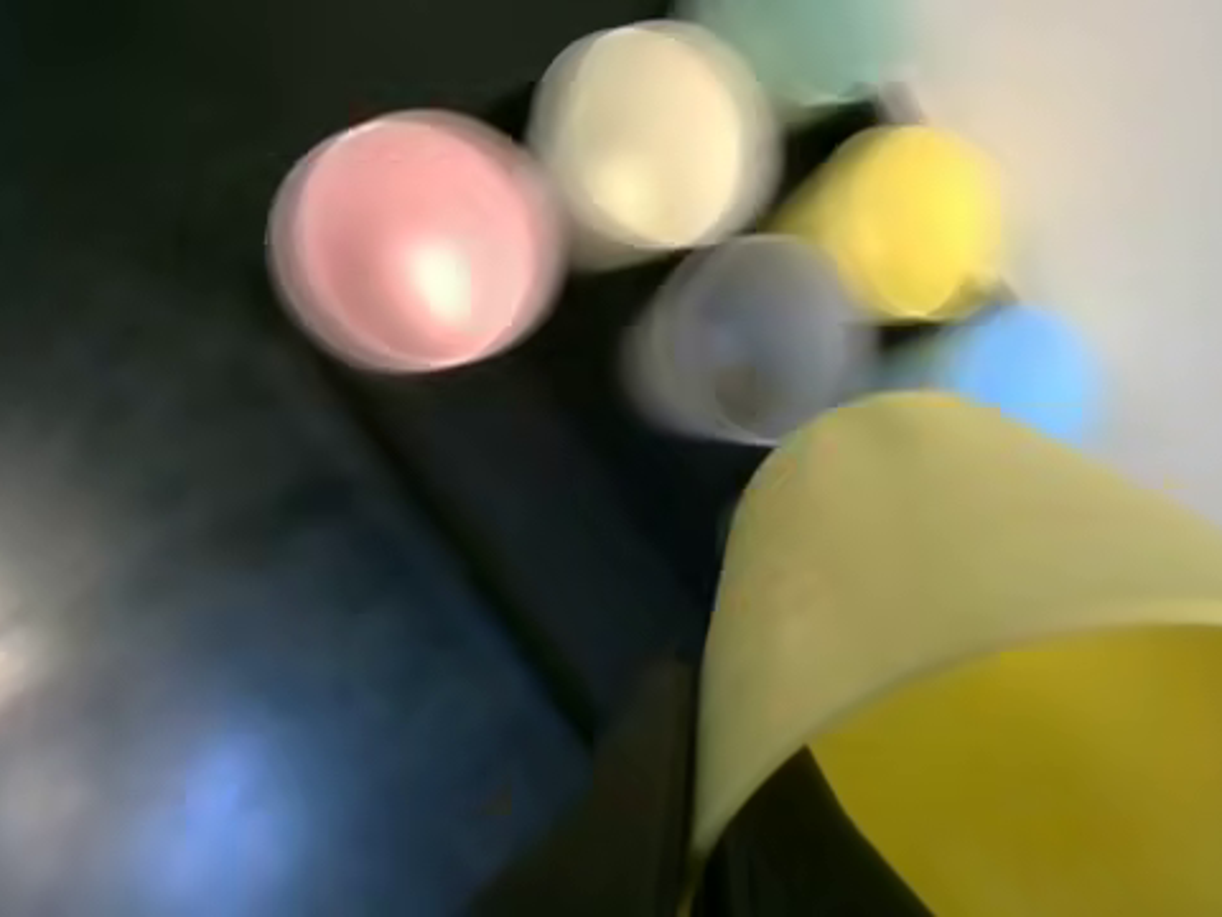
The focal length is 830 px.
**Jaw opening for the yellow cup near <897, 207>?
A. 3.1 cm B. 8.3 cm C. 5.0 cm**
B.

